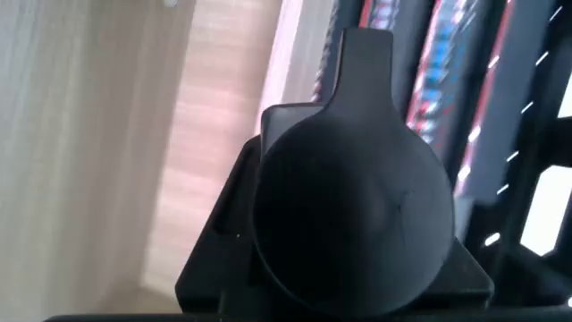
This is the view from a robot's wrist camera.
| the spot at pixel column 164, row 213 vs the spot at pixel column 49, row 132 nearer | spot at pixel column 49, row 132 |
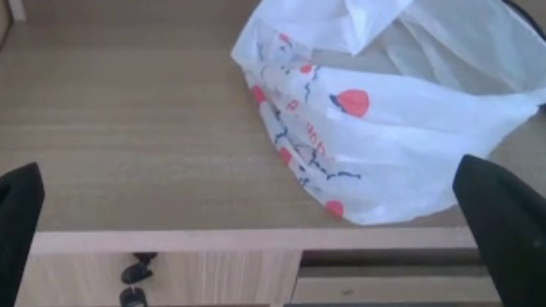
| the spot at pixel column 142, row 270 vs the spot at pixel column 424, row 252 nearer | spot at pixel column 142, row 270 |
